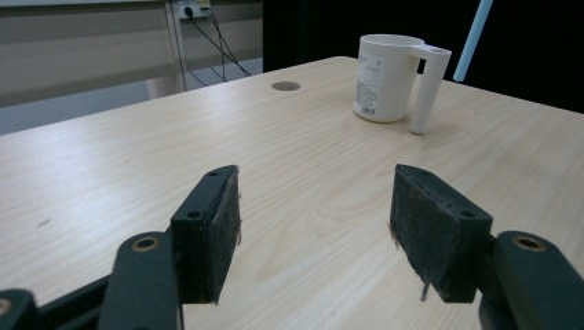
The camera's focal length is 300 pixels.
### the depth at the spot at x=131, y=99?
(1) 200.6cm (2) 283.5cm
(1) 200.6cm

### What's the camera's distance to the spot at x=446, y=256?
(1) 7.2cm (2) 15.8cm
(1) 7.2cm

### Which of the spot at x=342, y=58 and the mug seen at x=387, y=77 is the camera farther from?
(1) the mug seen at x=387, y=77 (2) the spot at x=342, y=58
(2) the spot at x=342, y=58

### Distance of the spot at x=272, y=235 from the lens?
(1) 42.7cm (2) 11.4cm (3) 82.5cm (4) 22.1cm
(4) 22.1cm

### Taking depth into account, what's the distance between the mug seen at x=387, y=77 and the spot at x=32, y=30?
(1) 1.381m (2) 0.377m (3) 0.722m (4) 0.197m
(1) 1.381m

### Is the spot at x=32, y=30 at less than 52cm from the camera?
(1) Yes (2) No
(2) No

